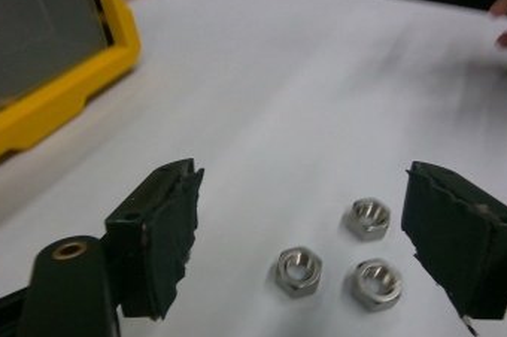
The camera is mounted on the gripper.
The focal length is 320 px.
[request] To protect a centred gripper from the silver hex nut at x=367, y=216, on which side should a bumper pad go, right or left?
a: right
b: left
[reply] a
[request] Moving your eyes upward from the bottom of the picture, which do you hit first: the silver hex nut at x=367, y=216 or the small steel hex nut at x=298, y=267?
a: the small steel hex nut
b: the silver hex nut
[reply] a
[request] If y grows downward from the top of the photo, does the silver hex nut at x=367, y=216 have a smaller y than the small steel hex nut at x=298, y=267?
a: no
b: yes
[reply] b
